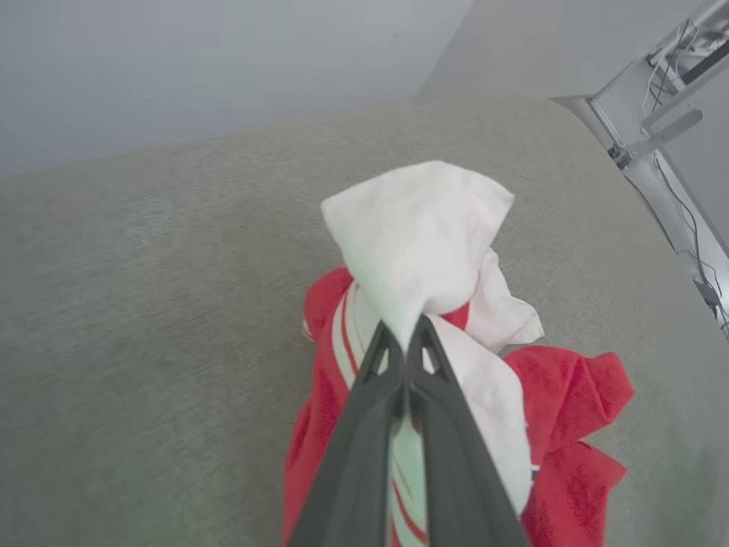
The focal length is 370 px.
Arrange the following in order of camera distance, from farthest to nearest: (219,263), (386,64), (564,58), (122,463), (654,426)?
1. (564,58)
2. (386,64)
3. (654,426)
4. (219,263)
5. (122,463)

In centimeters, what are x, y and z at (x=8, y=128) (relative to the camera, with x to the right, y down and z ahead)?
(-26.5, -10.9, 29.4)

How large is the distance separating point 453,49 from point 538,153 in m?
0.161

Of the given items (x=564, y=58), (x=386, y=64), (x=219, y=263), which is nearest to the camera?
(x=219, y=263)

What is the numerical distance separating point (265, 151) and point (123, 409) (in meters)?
0.170

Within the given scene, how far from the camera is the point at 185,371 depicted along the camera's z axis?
187mm

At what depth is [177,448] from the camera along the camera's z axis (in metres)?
0.172

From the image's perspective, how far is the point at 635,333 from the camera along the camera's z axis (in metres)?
0.331

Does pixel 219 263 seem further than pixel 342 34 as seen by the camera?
No

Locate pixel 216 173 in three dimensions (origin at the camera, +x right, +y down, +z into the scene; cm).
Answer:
(-9.1, -6.3, 24.3)

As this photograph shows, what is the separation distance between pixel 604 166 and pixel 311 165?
1.364 feet

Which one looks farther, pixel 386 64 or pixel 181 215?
pixel 386 64

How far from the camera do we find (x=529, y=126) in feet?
1.339

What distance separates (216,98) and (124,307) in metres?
0.239

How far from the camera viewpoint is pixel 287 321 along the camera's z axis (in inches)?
8.42

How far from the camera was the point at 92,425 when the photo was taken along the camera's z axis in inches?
6.55

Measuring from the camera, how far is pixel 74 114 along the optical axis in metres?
0.308

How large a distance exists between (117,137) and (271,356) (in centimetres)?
27.6

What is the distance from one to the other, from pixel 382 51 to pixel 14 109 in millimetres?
309

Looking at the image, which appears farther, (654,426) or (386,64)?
(386,64)

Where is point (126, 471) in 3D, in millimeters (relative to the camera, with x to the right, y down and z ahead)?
(-96, 81, 163)

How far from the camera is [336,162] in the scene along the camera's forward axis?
0.278m

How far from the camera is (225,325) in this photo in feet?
0.668
